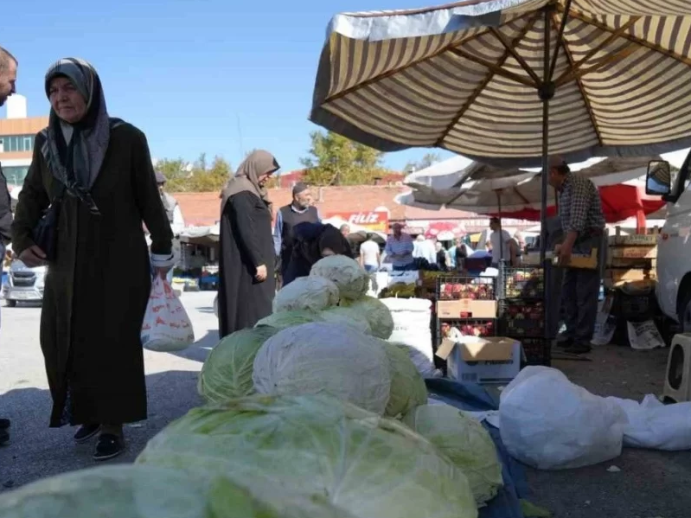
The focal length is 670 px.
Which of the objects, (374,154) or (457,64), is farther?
(374,154)

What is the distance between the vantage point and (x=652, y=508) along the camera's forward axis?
119 inches

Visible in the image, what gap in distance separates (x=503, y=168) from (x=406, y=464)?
26.4 feet

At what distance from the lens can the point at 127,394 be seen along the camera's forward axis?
3578 millimetres

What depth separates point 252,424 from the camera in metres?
1.13

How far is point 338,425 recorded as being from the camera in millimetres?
1138

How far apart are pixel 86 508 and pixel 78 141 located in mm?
3223

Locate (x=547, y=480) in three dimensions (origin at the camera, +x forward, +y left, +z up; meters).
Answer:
(3.38, -1.01, -1.11)

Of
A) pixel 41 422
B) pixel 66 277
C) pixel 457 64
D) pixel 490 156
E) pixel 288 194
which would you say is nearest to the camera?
pixel 66 277

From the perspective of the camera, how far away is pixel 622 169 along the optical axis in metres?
12.9

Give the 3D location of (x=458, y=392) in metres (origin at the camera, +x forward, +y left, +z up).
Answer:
(4.81, -0.81, -0.96)

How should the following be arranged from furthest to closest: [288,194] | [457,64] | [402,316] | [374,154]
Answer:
[374,154] → [288,194] → [457,64] → [402,316]

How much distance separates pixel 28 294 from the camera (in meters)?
15.9

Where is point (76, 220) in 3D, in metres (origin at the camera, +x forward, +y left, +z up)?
(3.51, 1.43, 0.21)

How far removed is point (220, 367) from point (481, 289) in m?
4.17

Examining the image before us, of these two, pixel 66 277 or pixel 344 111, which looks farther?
pixel 344 111

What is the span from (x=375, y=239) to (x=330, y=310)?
22.4m

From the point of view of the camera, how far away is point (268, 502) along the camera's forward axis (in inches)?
27.2

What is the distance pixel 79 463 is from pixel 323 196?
3834cm

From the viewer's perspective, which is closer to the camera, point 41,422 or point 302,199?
point 41,422

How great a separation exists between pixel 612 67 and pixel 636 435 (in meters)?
4.60

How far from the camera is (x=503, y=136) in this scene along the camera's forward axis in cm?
833

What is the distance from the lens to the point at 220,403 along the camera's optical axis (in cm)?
131
